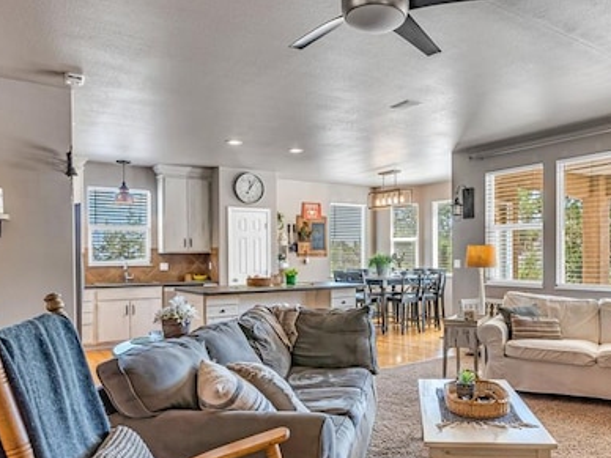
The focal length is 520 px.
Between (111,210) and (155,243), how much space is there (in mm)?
748

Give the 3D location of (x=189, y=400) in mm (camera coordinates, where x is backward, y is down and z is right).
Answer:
(-2040, 658, -433)

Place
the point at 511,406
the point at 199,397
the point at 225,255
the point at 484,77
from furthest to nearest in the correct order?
the point at 225,255 > the point at 484,77 > the point at 511,406 > the point at 199,397

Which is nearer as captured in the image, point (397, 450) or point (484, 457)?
point (484, 457)

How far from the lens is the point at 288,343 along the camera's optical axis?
138 inches

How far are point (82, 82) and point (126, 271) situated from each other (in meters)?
4.16

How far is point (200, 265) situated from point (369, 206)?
11.3ft

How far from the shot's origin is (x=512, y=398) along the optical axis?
265 centimetres

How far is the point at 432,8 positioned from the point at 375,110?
2.04m

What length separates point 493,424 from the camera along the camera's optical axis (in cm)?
230

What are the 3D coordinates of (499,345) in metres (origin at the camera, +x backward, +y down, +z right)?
(-4.20, 0.99, 1.66)

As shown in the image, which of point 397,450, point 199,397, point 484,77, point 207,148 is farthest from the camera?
point 207,148

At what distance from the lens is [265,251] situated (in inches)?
333

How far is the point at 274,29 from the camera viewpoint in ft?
10.5

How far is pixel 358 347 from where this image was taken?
11.2ft

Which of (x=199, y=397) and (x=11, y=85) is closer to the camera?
(x=199, y=397)

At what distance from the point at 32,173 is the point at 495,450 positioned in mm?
3856

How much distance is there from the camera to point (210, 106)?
4.91 m

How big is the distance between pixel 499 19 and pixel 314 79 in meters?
1.55

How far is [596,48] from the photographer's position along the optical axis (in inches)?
128

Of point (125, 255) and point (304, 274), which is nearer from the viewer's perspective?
point (125, 255)

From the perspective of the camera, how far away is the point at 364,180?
30.6ft

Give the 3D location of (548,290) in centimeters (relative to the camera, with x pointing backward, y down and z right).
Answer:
(-550, 69, 273)
